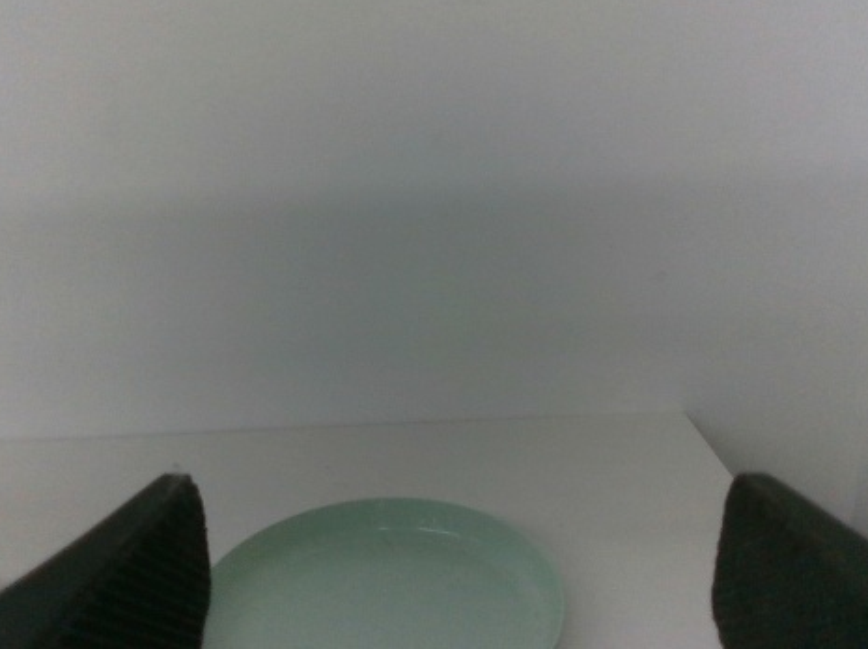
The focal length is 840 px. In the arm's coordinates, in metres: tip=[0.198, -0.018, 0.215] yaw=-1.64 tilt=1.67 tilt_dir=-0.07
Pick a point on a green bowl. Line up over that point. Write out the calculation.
Green bowl: pixel (379, 579)
Spot straight below the gripper: below the image
Error right in the image ≈ -0.039 m
Error up in the image ≈ 0.314 m
Image right, in the arm's axes = (cos(yaw), sin(yaw)) = (cos(-1.64), sin(-1.64)) = (-0.069, -0.998)
Image up, in the arm's axes = (-sin(yaw), cos(yaw)) = (0.998, -0.069)
Move = error right × image right + error up × image up = -0.039 × (-0.069, -0.998) + 0.314 × (0.998, -0.069) = (0.316, 0.017) m
New position = tip + move = (0.198, -0.018) + (0.316, 0.017) = (0.514, -0.001) m
Length of the move = √(0.316² + 0.017²) = 0.316 m
Lined up already (within 0.02 m)? 0.316 ≥ 0.02, so no
